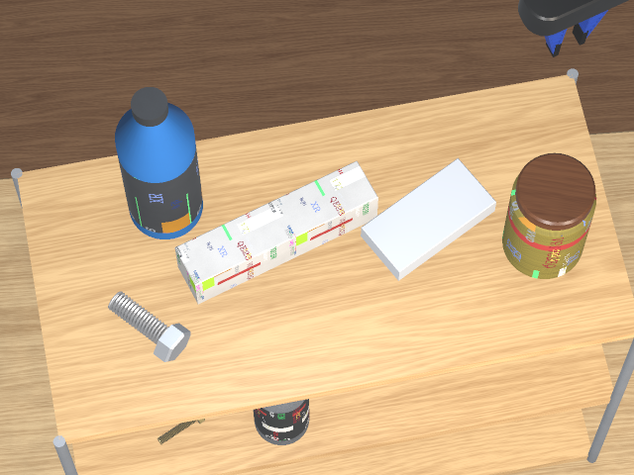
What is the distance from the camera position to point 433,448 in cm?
225.3

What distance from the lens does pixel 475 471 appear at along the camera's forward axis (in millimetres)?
2244

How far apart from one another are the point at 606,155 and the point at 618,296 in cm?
50.2

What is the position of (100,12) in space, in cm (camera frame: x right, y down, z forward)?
(-31.5, -32.8, 315.0)

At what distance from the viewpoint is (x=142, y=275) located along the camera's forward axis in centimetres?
192.5

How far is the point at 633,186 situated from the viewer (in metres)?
2.38

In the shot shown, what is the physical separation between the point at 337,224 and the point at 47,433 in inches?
20.46

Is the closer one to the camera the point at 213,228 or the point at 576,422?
the point at 213,228

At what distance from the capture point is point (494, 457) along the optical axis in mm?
2249

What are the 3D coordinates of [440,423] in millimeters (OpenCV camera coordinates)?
(118, 177, 2068)

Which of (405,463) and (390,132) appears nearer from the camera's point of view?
(390,132)

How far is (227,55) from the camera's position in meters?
3.12

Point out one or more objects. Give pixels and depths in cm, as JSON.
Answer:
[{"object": "bolt", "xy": [152, 328], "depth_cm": 188.2}, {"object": "bottle", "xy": [158, 165], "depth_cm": 179.9}]

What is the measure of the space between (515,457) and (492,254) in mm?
385

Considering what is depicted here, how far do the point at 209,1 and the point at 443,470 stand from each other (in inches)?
44.18

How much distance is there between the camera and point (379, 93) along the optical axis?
3.10m

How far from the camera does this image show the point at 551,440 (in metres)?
2.26
